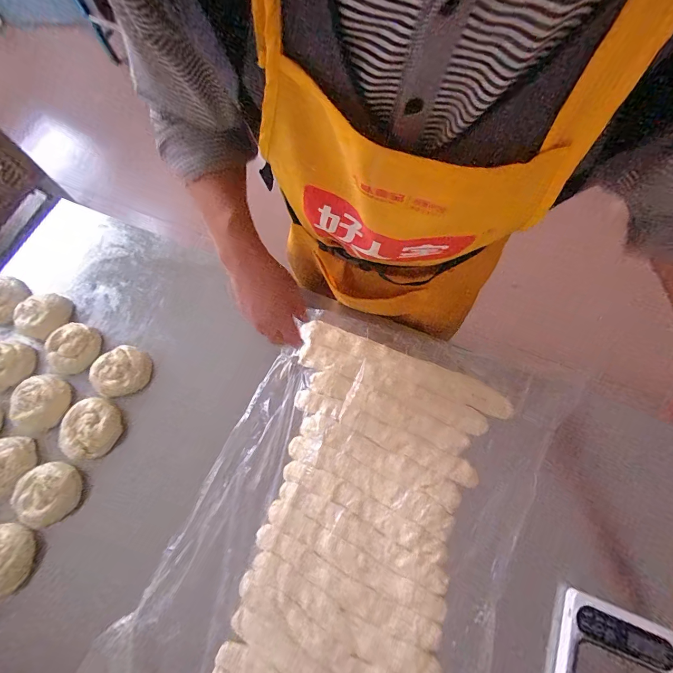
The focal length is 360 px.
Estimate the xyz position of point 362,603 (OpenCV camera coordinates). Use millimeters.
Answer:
(34, 351, 480)

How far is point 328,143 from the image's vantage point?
25.7cm

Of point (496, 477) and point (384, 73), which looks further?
point (496, 477)

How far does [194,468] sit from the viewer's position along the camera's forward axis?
0.82 metres

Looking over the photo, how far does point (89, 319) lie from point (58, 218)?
28.6 centimetres

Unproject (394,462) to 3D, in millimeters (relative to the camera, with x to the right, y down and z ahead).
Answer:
(86, 187, 534)

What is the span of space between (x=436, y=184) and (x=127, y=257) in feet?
2.11

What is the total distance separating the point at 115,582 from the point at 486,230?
2.755 feet

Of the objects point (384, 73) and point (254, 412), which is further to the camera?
point (254, 412)

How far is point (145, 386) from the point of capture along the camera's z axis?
0.61 metres

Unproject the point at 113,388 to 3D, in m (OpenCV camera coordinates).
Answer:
(-0.354, 0.082, 0.576)

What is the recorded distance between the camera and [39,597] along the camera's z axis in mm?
597

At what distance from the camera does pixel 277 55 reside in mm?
220

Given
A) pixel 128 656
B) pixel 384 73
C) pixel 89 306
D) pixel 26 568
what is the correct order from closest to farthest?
1. pixel 384 73
2. pixel 128 656
3. pixel 26 568
4. pixel 89 306

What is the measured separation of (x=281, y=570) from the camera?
49.6cm

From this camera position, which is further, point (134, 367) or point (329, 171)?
point (134, 367)

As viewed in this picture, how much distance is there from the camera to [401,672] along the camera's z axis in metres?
0.45

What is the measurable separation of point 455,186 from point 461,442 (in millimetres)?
413

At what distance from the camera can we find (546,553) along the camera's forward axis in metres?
0.51

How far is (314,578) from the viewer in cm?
49.0

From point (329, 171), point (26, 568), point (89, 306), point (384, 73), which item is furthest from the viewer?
point (89, 306)

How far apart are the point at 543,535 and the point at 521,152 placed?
1.739ft

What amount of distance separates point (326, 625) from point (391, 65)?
1.969 ft
